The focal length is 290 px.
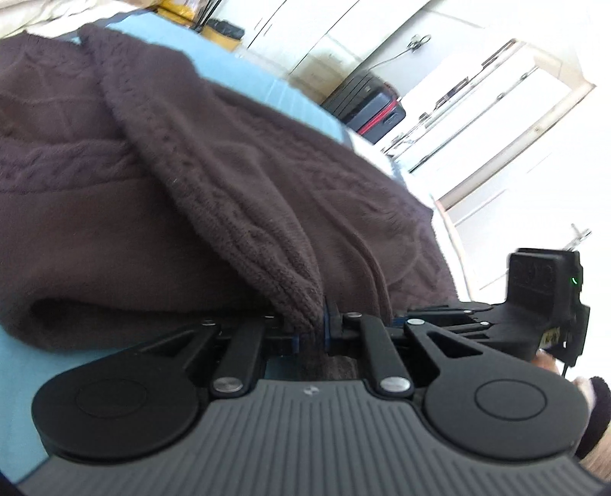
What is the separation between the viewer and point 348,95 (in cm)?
135.3

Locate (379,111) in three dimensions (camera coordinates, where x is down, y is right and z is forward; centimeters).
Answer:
(-58.6, 31.6, 117.2)

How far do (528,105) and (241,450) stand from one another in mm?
3045

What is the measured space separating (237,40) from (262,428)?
1557mm

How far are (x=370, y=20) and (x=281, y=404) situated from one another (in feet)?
6.773

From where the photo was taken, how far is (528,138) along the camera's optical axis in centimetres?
187.8

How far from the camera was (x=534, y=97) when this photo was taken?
5.910ft

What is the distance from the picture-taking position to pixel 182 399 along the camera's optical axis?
0.052 metres

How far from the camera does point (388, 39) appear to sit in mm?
1587

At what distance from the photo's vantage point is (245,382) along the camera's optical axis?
62 mm

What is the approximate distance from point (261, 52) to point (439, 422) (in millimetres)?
1949

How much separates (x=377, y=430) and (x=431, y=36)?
2085 millimetres

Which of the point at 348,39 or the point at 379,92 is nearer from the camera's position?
the point at 379,92

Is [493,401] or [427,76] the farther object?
[427,76]

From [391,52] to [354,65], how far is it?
297 mm

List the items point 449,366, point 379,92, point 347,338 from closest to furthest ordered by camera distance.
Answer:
point 449,366 → point 347,338 → point 379,92

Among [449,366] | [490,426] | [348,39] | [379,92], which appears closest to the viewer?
[490,426]

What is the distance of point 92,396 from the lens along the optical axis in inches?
1.79

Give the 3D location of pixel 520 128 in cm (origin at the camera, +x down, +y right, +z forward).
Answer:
(-102.6, 191.6, 193.3)

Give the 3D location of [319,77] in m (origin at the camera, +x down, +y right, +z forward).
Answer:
(-1.135, 0.071, 1.759)

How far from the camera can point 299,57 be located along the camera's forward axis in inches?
63.19

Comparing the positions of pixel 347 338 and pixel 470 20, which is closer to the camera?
pixel 347 338

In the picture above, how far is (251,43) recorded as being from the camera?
4.763 feet
